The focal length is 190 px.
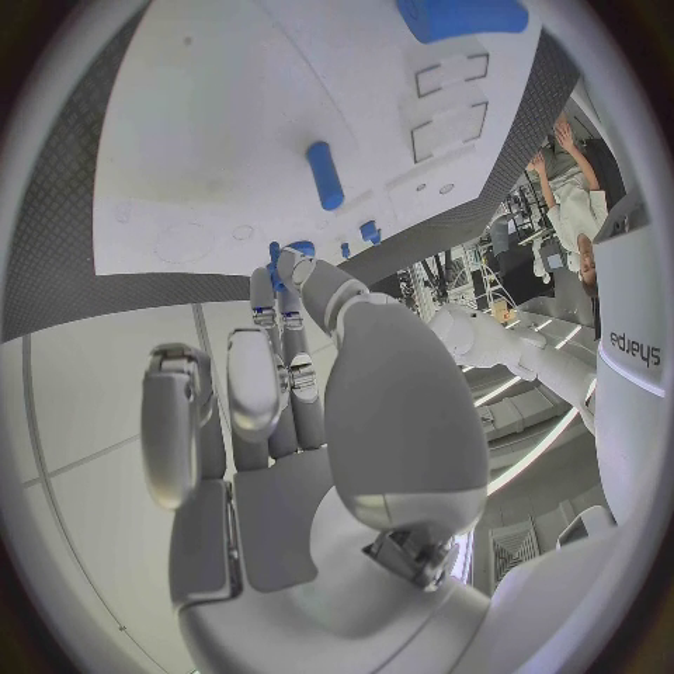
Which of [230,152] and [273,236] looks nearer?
[230,152]

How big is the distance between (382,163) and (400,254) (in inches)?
14.25

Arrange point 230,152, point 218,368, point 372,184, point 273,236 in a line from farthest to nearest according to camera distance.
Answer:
point 218,368
point 273,236
point 372,184
point 230,152

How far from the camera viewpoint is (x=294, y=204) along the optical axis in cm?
17.3

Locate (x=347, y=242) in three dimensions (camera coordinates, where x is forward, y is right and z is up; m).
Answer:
(0.294, 0.028, 0.123)

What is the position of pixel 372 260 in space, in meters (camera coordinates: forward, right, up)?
(0.459, 0.108, 0.154)

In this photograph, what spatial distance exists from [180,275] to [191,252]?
0.06 m

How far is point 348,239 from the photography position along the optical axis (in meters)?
0.29

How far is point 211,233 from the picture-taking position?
16.0 cm

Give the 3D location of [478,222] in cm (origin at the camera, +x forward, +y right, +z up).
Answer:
(37.3, 38.9, 23.9)

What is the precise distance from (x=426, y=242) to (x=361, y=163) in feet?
1.20

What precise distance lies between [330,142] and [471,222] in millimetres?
441

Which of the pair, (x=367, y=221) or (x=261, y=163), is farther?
(x=367, y=221)

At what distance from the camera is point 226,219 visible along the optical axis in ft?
0.50

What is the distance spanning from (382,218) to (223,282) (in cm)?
26.0

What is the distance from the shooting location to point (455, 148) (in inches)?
5.12

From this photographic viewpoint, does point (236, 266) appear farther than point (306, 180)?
Yes

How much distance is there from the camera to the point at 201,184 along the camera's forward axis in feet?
0.34

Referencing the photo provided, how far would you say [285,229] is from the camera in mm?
210

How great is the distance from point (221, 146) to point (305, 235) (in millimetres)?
157

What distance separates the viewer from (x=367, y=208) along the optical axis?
0.21m

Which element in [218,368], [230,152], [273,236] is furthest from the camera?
[218,368]

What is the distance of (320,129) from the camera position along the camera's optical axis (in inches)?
4.03
